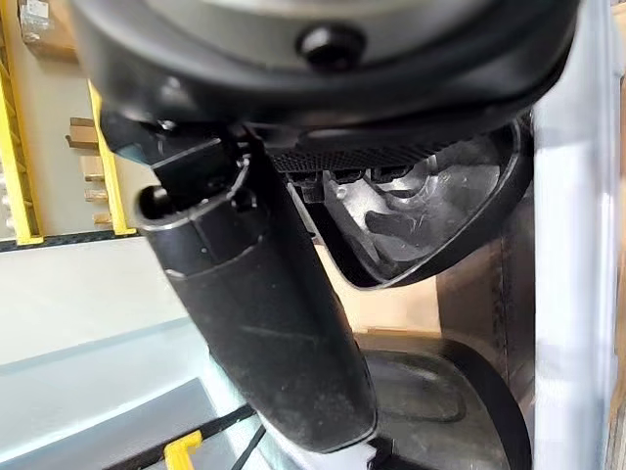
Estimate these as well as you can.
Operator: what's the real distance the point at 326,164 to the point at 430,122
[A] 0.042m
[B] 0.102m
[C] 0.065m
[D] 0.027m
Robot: D
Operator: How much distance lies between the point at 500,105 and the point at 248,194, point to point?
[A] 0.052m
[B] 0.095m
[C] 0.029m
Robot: A
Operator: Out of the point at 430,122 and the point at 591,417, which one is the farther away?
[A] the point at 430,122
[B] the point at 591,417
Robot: B
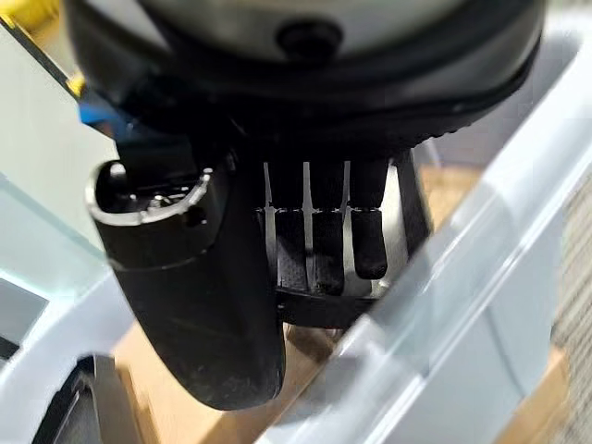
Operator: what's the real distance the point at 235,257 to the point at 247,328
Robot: 0.020m
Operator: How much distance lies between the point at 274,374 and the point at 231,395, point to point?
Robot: 0.014m
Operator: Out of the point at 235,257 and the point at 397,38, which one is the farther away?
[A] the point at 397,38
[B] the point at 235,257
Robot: B
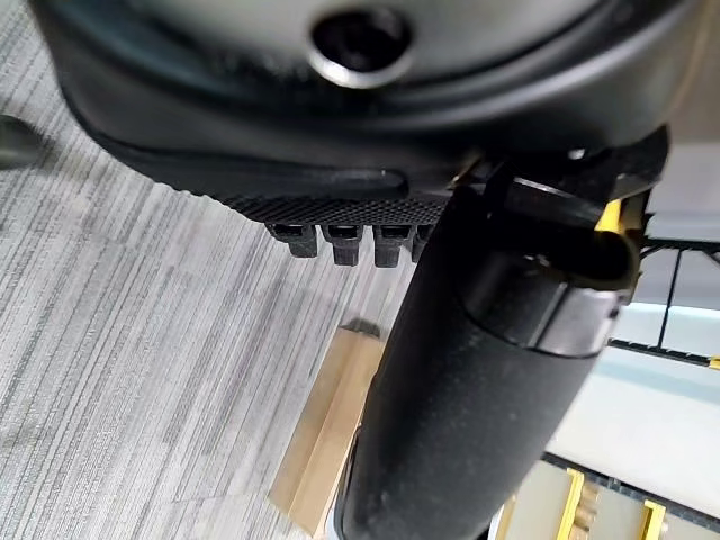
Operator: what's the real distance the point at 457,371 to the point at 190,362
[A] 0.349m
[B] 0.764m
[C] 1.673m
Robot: B
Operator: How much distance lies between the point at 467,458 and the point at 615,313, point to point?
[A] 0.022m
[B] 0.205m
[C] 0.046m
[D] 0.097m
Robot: C
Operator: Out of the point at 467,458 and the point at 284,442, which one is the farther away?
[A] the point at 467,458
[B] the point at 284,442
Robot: B
